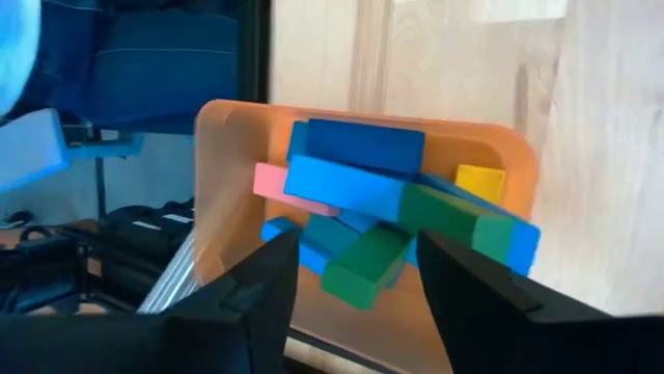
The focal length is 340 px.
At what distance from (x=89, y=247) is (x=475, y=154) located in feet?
1.322

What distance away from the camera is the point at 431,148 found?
0.210m

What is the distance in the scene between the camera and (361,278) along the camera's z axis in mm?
144

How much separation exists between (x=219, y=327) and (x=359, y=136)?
13.6cm

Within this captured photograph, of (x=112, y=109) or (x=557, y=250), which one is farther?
(x=112, y=109)

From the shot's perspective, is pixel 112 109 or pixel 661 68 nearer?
pixel 661 68

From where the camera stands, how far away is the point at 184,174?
146.1 cm

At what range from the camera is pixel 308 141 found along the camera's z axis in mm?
186

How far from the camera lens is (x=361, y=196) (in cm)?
18.5

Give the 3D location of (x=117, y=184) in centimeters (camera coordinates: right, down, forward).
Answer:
(-108.5, -0.9, 170.0)

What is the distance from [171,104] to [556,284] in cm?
67.1

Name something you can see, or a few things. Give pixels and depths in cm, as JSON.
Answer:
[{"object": "heaped orange plastic tray", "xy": [223, 136], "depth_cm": 21.6}, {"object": "green wooden bar", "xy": [363, 266], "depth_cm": 15.2}]

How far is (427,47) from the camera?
202 millimetres

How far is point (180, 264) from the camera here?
0.229 metres

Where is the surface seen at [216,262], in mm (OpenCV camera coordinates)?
(-81, 54, 236)

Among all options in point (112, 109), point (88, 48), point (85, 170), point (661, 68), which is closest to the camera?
point (661, 68)

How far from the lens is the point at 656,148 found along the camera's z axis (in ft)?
0.534

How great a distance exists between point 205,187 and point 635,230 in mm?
243
